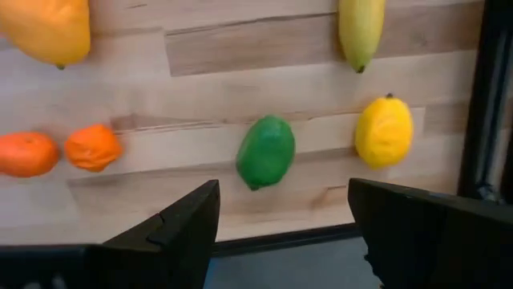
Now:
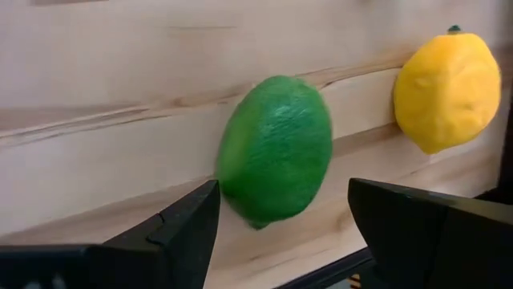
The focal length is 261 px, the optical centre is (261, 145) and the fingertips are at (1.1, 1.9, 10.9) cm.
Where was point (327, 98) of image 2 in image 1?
[308, 126]
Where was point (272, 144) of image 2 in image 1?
[261, 148]
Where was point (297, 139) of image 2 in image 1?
[273, 146]
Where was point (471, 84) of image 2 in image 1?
[388, 131]
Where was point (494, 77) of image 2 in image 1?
[406, 128]
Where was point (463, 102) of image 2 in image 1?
[383, 140]
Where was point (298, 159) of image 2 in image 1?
[273, 156]
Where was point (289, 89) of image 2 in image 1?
[273, 123]
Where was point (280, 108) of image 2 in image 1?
[266, 132]
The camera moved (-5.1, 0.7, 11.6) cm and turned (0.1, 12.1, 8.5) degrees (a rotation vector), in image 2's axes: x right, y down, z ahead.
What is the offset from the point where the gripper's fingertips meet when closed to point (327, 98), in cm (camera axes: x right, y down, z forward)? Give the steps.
Same point in image 1: (308, 126)
Lens distortion: small
Without the rotation = (308, 126) rotated by (-0.1, -12.1, -8.5) degrees = (249, 124)
Parallax in x = 249 - 327 = -78 px
Pixels from centre = 249 - 261 = -12 px
Depth = (focal length * move right - pixels from centre * move ahead) / parallax = (261 * (-5.1) - (-12) * 11.6) / (-78) = (-1331.1 - (-139.2)) / (-78) = -1191.9 / (-78) = 15.3 cm
Right of the camera = (x - centre x) * depth / focal length = (327 - 261) * 15.3 / 261 = 3.9 cm
Down from the camera = (y - centre y) * depth / focal length = (98 - 145) * 15.3 / 261 = -2.8 cm
Offset = (right, down, depth) - fingertips = (3.9, -2.8, 15.3) - (1.1, 1.9, 10.9) = (2.8, -4.7, 4.4) cm
Between the fingers? no
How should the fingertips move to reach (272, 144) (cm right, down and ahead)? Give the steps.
Same point in image 1: (261, 148)
Lens distortion: small
Without the rotation = (261, 148) rotated by (-0.1, -12.1, -8.5) degrees = (206, 153)
Parallax in x = 206 - 272 = -66 px
Pixels from centre = 206 - 261 = -55 px
Depth = (focal length * move right - pixels from centre * move ahead) / parallax = (261 * (-5.1) - (-55) * 11.6) / (-66) = (-1331.1 - (-638)) / (-66) = -693.1 / (-66) = 10.5 cm
Right of the camera = (x - centre x) * depth / focal length = (272 - 261) * 10.5 / 261 = 0.4 cm
Down from the camera = (y - centre y) * depth / focal length = (144 - 145) * 10.5 / 261 = 0.0 cm
Offset = (right, down, depth) - fingertips = (0.4, 0.0, 10.5) - (1.1, 1.9, 10.9) = (-0.7, -1.9, -0.4) cm
Between the fingers? no
